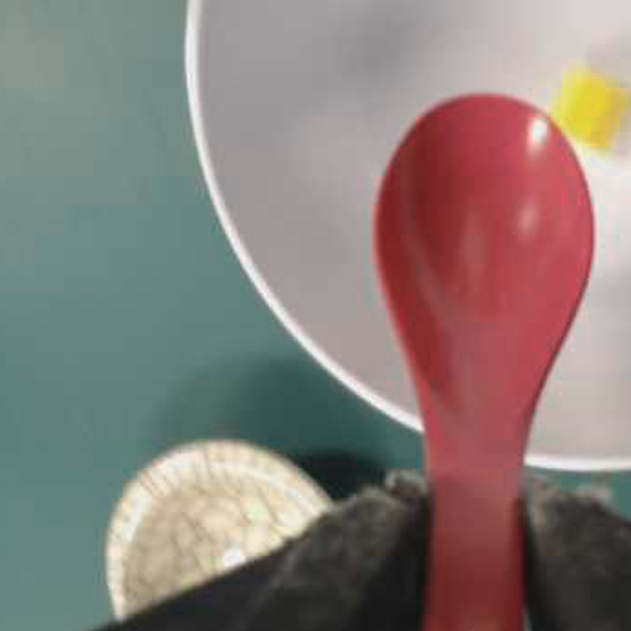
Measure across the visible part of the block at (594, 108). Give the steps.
Real size ≈ 1.6 cm
Edges: (559, 91), (623, 123)
Size in pixels = √((623 − 559)² + (123 − 91)²) = 72 px
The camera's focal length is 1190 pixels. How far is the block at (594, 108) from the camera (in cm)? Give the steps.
Depth = focal length × real size ÷ size in pixels = 1190 × 1.6 ÷ 72 = 26.4 cm
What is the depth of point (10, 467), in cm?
31.0
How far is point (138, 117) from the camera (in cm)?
28.4
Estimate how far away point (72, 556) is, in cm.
31.4
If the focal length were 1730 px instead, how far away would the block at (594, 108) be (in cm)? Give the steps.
Depth = focal length × real size ÷ size in pixels = 1730 × 1.6 ÷ 72 = 38.4 cm
